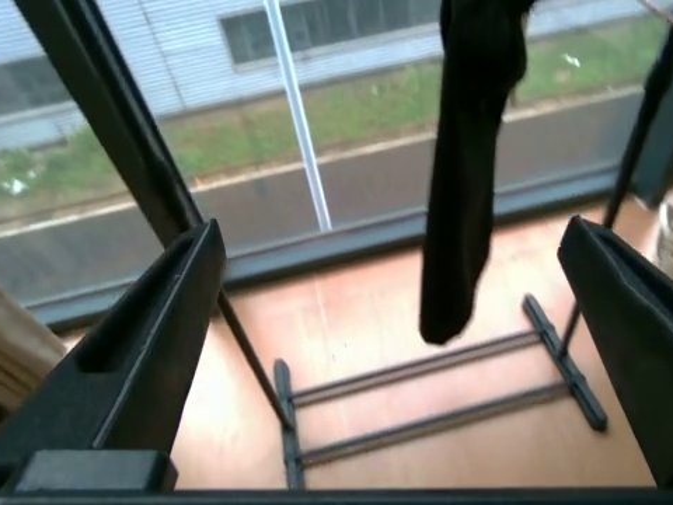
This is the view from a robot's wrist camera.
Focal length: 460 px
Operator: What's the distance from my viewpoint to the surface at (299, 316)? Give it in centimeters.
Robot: 143.7
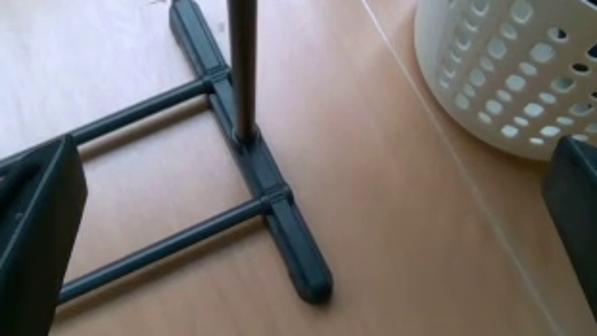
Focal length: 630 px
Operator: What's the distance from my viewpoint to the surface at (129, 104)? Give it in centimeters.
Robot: 80.0
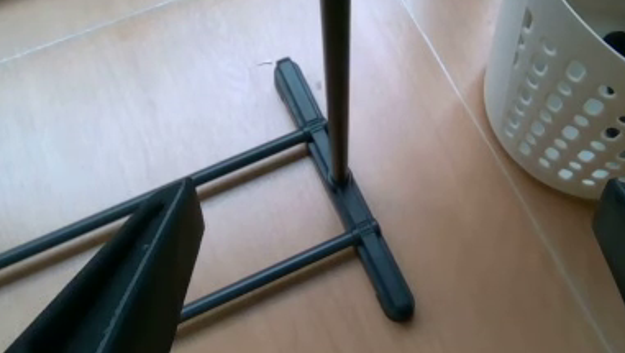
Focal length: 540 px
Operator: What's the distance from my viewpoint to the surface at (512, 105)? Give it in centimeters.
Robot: 68.2
